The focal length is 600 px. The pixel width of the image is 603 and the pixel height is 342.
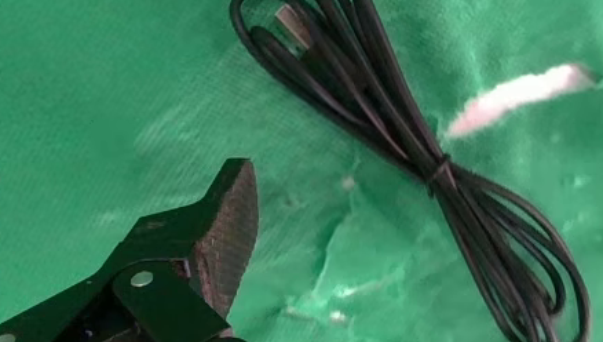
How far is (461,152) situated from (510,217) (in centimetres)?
2.5

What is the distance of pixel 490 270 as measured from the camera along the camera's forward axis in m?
0.180

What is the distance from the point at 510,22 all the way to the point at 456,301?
0.289 feet

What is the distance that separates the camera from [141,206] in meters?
0.179

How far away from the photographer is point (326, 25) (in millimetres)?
167

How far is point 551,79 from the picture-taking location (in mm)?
172

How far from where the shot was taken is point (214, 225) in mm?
122

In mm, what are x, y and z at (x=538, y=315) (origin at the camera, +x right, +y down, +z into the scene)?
(76, 47, 185)

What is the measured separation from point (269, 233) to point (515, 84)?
0.281 feet

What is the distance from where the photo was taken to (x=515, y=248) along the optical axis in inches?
7.19

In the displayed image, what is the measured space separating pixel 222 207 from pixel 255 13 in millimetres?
65

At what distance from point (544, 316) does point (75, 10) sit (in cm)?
16.4

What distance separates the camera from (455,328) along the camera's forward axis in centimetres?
18.8

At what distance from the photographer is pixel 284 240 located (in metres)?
0.181

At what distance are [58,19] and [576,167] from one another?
15.4cm

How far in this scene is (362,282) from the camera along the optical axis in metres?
0.184

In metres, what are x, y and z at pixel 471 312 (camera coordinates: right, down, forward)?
(0.055, 0.045, 0.188)

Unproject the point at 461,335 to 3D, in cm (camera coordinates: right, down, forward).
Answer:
(5.2, 5.3, 18.9)
